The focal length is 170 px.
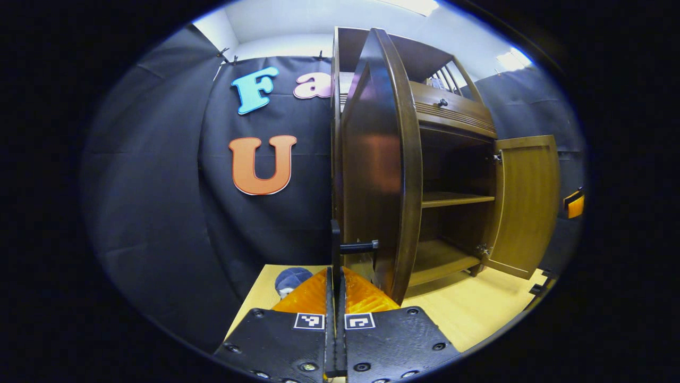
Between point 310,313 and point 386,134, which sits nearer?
point 310,313

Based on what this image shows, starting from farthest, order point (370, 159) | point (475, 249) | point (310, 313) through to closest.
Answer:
1. point (475, 249)
2. point (370, 159)
3. point (310, 313)

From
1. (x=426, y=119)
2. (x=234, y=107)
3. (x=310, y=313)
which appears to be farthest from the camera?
(x=234, y=107)

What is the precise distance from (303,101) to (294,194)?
1.710 feet

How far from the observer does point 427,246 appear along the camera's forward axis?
0.666 meters

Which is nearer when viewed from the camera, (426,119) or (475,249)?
(426,119)

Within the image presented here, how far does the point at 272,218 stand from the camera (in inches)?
28.27

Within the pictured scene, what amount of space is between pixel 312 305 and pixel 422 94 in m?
0.513

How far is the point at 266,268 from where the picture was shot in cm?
65.4

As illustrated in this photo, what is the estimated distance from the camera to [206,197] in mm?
611

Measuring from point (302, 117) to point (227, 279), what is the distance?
98.1 cm

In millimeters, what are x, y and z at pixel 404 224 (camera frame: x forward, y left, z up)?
(123, -52, -27)

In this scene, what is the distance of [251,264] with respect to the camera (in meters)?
0.712

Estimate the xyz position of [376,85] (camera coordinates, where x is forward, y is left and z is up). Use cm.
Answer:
(14.4, -4.2, 13.1)

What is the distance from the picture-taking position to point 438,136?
42.3 centimetres

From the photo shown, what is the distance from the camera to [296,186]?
2.414 feet

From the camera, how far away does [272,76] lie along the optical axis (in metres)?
0.659

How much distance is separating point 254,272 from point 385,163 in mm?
889

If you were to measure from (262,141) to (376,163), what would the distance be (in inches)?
26.81

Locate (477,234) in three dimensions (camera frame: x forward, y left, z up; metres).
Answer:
(0.472, -0.542, -0.179)

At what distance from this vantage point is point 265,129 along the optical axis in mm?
686

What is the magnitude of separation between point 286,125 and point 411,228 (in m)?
0.764
